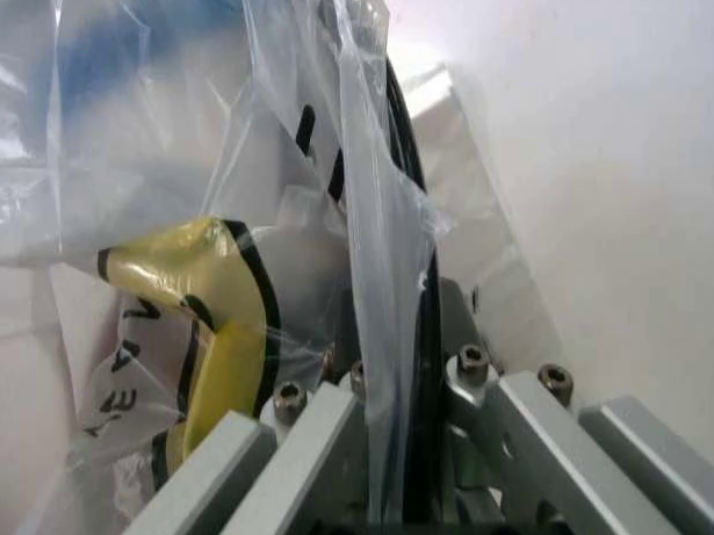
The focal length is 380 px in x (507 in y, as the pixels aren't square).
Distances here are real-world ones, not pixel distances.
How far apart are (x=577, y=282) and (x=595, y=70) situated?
14.6cm

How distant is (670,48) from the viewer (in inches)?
12.45

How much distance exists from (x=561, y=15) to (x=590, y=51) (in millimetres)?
34

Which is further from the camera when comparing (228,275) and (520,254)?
(520,254)

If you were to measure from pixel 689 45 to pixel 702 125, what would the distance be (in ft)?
0.17

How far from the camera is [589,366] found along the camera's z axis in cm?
39.0

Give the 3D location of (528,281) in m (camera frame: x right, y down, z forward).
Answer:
(0.168, 0.010, 0.373)

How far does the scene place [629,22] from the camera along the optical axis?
318 millimetres

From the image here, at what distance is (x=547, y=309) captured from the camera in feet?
1.24

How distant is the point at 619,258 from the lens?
36.1 centimetres

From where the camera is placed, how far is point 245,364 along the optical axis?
128 millimetres

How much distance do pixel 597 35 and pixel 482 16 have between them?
0.315ft

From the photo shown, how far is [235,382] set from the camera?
126 millimetres

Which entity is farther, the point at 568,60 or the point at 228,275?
the point at 568,60

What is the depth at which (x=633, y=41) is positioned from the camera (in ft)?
1.05

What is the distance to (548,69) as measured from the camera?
0.34 metres

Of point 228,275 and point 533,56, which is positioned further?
point 533,56

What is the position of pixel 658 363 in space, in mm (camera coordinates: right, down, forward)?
(298, 71, 375)

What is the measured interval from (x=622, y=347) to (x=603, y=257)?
0.246ft

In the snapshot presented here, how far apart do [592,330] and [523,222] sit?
0.363ft

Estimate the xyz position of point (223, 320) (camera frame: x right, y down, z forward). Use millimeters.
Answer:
(-45, 13, 125)
